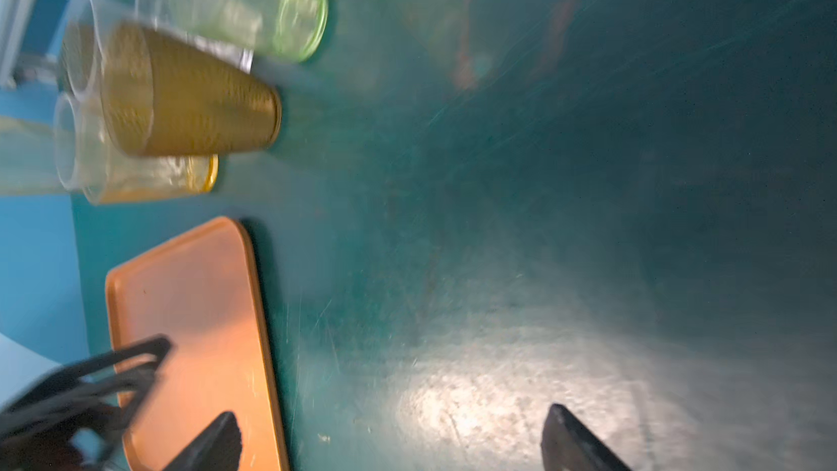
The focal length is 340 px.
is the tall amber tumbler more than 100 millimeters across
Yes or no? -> no
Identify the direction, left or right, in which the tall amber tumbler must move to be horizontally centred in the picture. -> right
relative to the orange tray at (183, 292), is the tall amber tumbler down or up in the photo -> up
